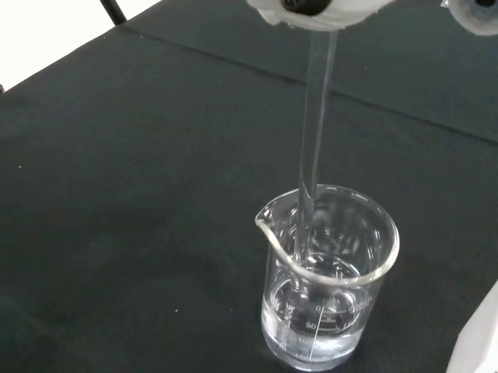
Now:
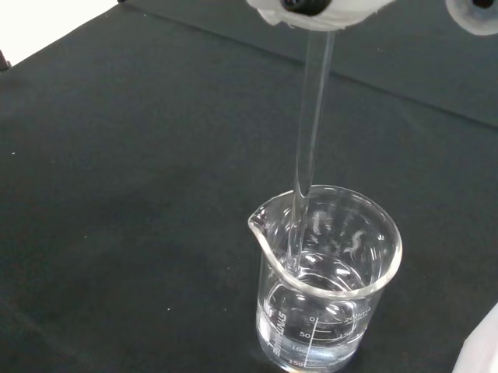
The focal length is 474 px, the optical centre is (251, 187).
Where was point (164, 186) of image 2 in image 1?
[167, 196]
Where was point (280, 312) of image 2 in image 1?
[287, 304]
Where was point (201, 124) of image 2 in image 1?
[199, 138]
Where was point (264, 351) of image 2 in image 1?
[270, 348]
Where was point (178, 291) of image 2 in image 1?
[184, 294]
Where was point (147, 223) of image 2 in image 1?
[152, 231]
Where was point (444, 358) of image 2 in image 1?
[441, 351]
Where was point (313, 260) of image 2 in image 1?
[314, 261]
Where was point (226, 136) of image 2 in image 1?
[225, 148]
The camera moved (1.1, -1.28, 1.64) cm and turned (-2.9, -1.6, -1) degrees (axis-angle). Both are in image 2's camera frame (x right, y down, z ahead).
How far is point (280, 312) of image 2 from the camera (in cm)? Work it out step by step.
Match in image 1: (287, 304)
Lens distortion: small
With the camera's turn undone = (287, 304) rotated by (2.9, 1.6, 1) degrees = (298, 280)
Parallax in y = 280 - 312 = -32 px
Pixels from centre = 280 - 187 = 93 px
Depth = (focal length · move down - pixels from centre · move ahead) / parallax = (474 · (-1.28) - 93 · 1.64) / (-32) = (-606.72 - 152.52) / (-32) = -759.24 / (-32) = 23.7 cm
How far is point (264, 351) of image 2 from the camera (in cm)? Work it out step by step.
Match in image 1: (270, 348)
Lens distortion: small
With the camera's turn undone = (270, 348) rotated by (2.9, 1.6, 1) degrees = (280, 322)
Parallax in y = 322 - 351 = -29 px
Pixels from centre = 322 - 187 = 135 px
Depth = (focal length · move down - pixels from centre · move ahead) / parallax = (474 · (-1.28) - 135 · 1.64) / (-29) = (-606.72 - 221.4) / (-29) = -828.12 / (-29) = 28.6 cm
